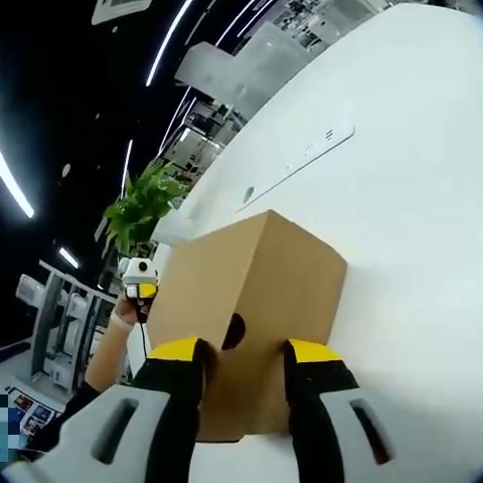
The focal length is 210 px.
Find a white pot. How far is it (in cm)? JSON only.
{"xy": [173, 228], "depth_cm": 75.1}
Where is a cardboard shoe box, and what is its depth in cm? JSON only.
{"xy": [256, 284], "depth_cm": 10.7}
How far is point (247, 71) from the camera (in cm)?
308.9
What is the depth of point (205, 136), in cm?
452.3
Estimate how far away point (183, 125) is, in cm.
446.3
